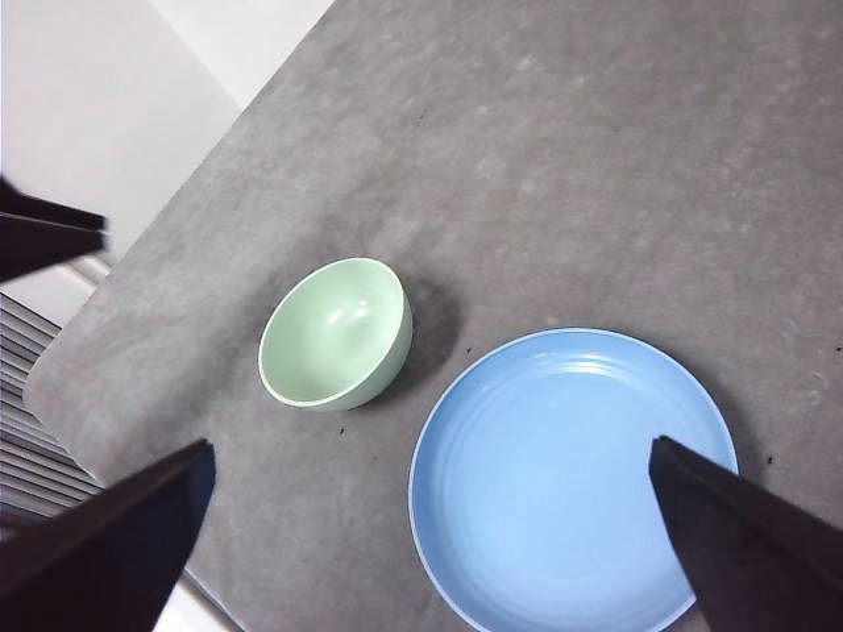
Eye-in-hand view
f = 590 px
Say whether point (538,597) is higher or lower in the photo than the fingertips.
lower
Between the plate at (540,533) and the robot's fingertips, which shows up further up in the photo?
the robot's fingertips
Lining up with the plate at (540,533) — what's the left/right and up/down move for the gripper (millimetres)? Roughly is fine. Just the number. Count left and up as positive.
(-66, -185)
